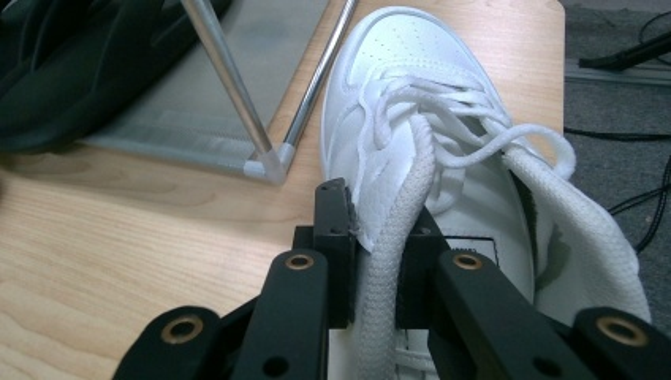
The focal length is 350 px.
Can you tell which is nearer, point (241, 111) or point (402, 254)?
point (402, 254)

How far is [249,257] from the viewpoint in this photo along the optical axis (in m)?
0.212

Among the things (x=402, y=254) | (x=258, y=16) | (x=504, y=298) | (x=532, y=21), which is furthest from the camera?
(x=258, y=16)

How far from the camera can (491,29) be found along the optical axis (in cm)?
27.8

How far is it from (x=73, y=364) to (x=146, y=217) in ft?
0.306

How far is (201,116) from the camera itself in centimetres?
27.0

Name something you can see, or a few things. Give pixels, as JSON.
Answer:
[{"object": "thick white lace", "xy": [461, 163]}]

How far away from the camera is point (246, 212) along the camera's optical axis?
22.8 centimetres

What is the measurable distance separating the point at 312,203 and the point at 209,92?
139 millimetres

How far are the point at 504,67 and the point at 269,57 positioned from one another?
187 millimetres

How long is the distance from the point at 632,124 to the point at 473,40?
0.970 meters

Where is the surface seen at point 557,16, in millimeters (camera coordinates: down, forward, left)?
(-139, 274, -179)

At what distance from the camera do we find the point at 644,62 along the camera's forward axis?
1.031 meters

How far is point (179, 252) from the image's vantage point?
0.221m

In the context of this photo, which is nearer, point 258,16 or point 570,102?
point 258,16

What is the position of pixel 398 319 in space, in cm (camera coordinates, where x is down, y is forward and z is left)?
(3.1, 8.2, -1.5)

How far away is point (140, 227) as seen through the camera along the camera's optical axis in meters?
0.235

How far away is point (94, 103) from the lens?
25.9cm
